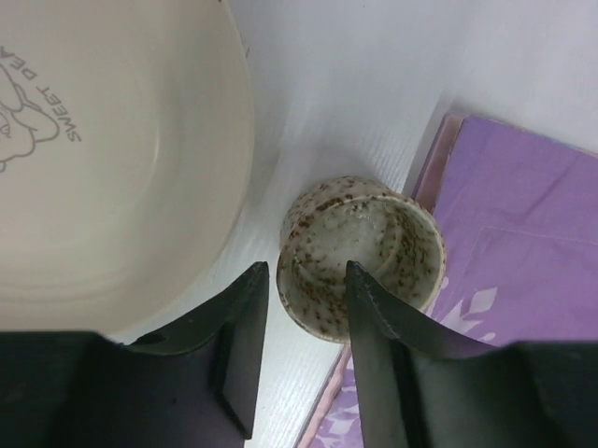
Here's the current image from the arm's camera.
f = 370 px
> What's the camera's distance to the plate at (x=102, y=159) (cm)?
15.6
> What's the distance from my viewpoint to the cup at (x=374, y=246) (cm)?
18.5
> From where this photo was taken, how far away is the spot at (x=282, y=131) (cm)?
16.0
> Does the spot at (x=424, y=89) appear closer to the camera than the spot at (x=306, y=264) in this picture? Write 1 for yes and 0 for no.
1
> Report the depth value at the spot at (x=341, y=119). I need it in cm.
16.1
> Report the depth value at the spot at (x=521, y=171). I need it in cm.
18.0
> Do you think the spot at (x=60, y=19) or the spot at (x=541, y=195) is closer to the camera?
spot at (x=60, y=19)
